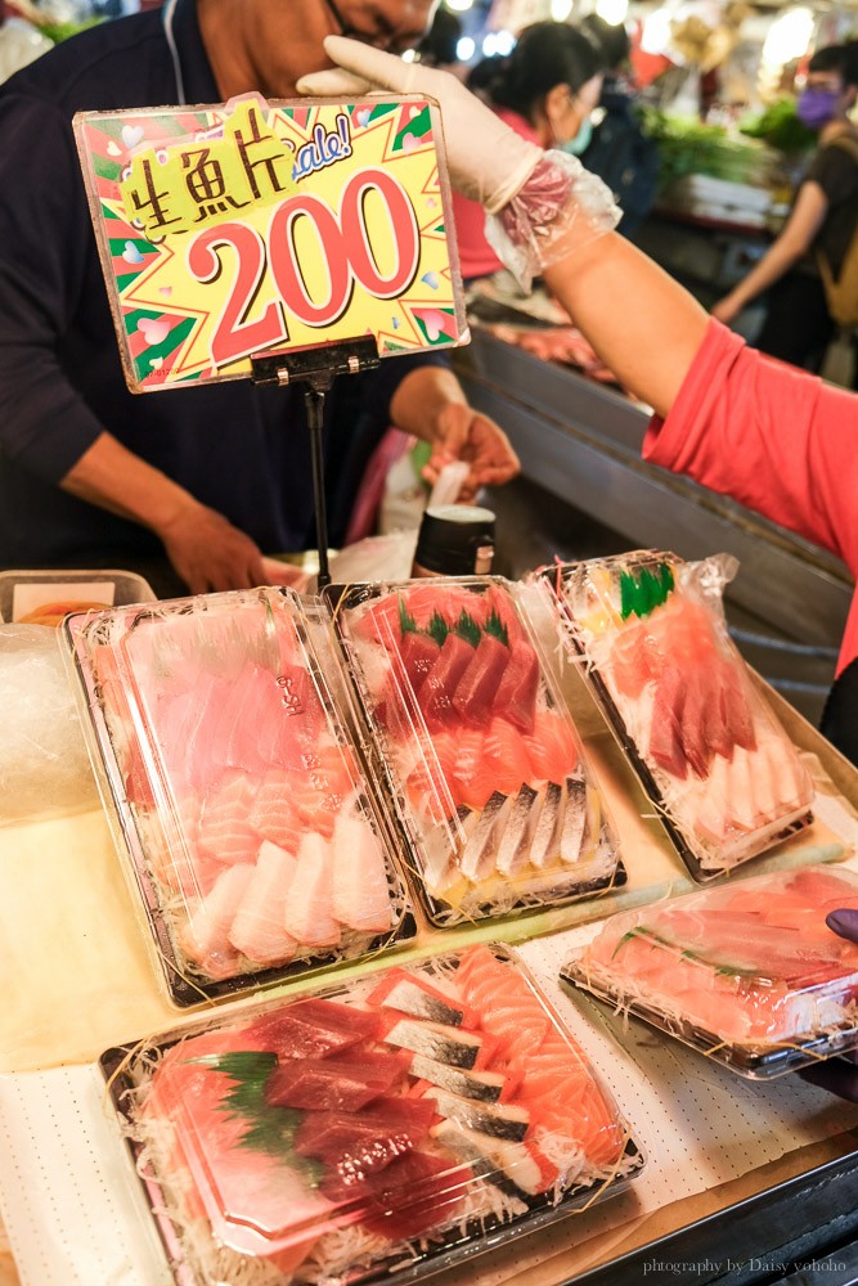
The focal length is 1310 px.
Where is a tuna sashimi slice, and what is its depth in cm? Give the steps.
Location: (333, 1080)
Edge pixels: (265, 1089), (404, 1071)
Span in the image = sqrt((404 - 265)^2 + (1089 - 1071)^2) = 140 px
Physical span ≈ 6.3 cm
Depth = focal length * physical span / span in the image = 1310 * 6.3 / 140 = 59.0 cm
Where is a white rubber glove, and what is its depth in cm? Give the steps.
Location: (462, 113)
Edge pixels: (326, 44), (526, 178)
Span in the image = sqrt((526 - 326)^2 + (178 - 44)^2) = 241 px
Physical span ≈ 15.4 cm
Depth = focal length * physical span / span in the image = 1310 * 15.4 / 241 = 83.7 cm
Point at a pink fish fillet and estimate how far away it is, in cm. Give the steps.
Location: (265, 909)
Edge pixels: (259, 963), (275, 844)
Span in the image = sqrt((275 - 259)^2 + (963 - 844)^2) = 120 px
Physical span ≈ 6.0 cm
Depth = focal length * physical span / span in the image = 1310 * 6.0 / 120 = 65.5 cm
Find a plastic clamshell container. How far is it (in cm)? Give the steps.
Location: (236, 790)
Edge pixels: (162, 605), (305, 971)
Span in the image = sqrt((305 - 162)^2 + (971 - 605)^2) = 393 px
Physical span ≈ 20.5 cm
Depth = focal length * physical span / span in the image = 1310 * 20.5 / 393 = 68.3 cm
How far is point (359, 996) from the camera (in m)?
0.641
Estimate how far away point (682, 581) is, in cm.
88.1
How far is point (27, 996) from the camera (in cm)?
63.9
